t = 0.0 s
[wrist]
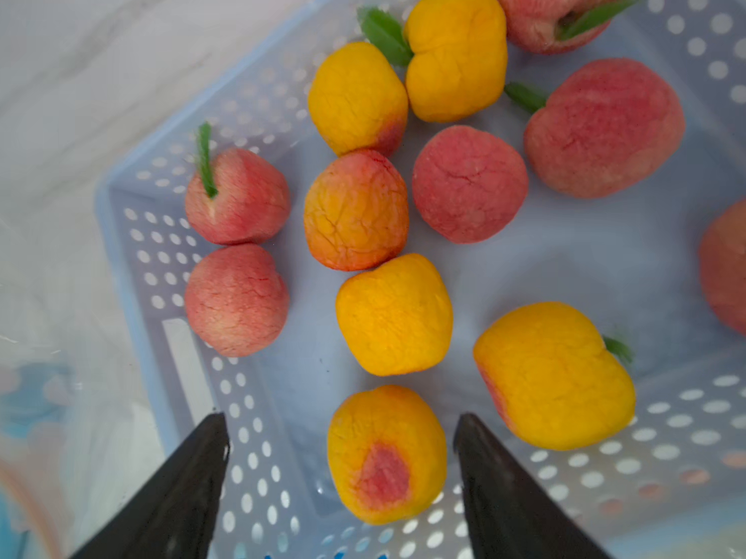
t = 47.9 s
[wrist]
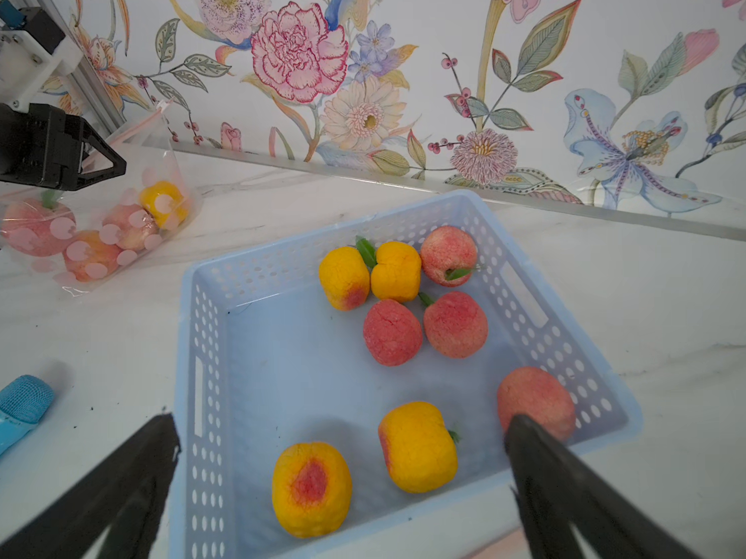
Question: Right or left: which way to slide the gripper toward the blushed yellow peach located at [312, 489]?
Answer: Left, as far as I can tell.

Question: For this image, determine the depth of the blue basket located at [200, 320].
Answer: 0.346 m from the camera.

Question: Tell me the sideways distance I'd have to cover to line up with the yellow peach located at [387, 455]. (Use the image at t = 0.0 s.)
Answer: 0.023 m right or so.

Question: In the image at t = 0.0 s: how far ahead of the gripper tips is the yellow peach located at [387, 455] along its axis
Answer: 0.041 m in the pointing direction.

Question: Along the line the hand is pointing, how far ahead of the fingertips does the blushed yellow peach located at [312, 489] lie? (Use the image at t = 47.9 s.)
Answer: It's 0.085 m.

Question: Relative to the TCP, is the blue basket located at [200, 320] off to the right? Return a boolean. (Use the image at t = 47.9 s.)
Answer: False

